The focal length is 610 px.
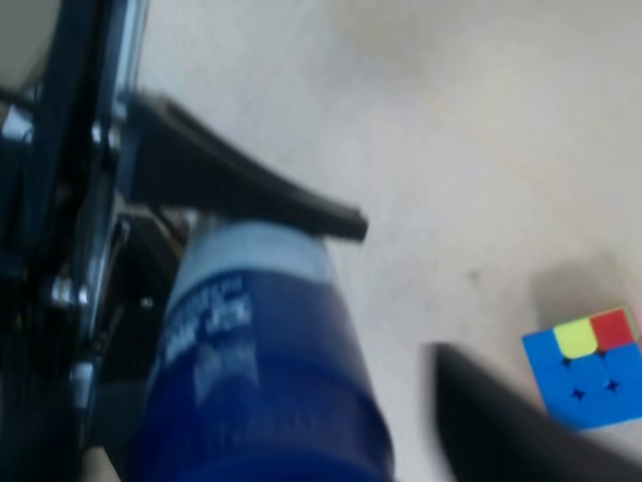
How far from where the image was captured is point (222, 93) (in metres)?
0.536

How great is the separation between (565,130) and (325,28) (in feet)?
0.667

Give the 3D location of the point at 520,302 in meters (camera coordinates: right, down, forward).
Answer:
(0.125, 0.032, 0.401)

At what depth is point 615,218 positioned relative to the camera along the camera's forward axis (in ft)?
1.230

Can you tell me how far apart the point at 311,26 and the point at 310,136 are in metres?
0.087

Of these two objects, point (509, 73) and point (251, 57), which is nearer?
point (509, 73)

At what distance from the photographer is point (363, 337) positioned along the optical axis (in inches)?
17.99

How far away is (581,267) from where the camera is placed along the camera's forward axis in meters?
0.383

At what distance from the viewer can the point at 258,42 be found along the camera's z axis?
51.8cm

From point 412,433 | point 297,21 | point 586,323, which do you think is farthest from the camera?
point 297,21

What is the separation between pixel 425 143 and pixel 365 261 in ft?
0.316

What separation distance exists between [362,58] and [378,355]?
22.3 cm

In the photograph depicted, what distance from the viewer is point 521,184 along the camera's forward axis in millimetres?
403

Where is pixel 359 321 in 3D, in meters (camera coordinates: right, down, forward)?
(0.024, 0.051, 0.459)

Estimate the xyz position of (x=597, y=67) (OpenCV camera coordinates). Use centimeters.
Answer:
(16.7, -11.5, 38.3)

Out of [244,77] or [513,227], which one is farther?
[244,77]

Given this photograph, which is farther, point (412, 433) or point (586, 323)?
point (412, 433)

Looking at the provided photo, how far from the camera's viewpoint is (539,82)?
40.0cm

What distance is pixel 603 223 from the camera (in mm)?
378

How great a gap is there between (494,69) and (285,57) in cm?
17.4

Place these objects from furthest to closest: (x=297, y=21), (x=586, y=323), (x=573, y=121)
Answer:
(x=297, y=21) → (x=573, y=121) → (x=586, y=323)

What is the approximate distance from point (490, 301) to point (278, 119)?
22.5 cm

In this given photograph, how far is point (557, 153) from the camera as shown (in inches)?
15.48
